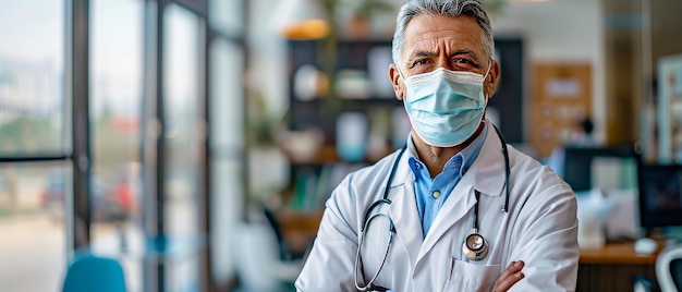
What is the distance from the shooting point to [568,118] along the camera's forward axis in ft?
29.0

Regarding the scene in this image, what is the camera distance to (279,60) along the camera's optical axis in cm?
738

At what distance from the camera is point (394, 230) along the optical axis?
1719 millimetres

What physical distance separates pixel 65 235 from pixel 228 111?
3.35 meters

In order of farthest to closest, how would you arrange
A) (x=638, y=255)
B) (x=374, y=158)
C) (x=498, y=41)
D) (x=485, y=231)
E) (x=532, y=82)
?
(x=532, y=82) > (x=498, y=41) > (x=374, y=158) > (x=638, y=255) > (x=485, y=231)

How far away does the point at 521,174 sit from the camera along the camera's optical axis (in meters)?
1.71

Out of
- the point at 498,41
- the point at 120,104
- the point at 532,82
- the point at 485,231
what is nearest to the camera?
the point at 485,231

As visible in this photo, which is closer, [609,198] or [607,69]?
[609,198]

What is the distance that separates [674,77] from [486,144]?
5.94 m

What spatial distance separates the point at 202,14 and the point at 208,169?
1228mm

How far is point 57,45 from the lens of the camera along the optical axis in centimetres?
313

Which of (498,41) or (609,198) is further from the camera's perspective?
(498,41)

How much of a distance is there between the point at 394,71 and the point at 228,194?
4.92 m

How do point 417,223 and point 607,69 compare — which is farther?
point 607,69

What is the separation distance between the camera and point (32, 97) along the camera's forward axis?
296cm

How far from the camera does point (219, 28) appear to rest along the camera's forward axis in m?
5.98

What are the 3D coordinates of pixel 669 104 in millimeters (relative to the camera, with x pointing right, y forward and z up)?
(3235, 6984, 413)

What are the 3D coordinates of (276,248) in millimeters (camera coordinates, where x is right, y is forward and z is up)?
(-470, 5141, -746)

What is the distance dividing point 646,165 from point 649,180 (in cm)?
8

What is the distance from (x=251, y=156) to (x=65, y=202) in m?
3.52

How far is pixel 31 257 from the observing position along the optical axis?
2955 mm

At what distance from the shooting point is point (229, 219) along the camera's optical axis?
650cm

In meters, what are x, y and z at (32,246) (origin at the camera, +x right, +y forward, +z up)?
(-1.28, 2.94, -0.42)
